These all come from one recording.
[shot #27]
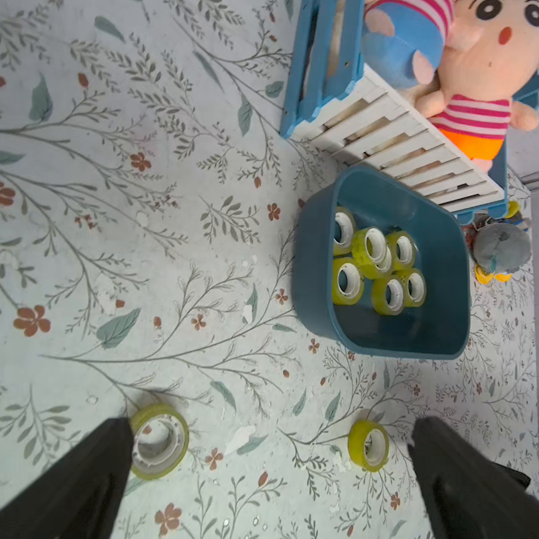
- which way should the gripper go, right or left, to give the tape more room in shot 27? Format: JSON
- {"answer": "right"}
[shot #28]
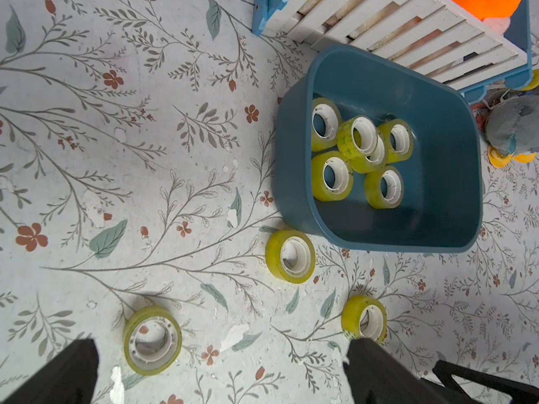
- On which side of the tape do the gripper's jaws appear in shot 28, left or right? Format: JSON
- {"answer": "right"}
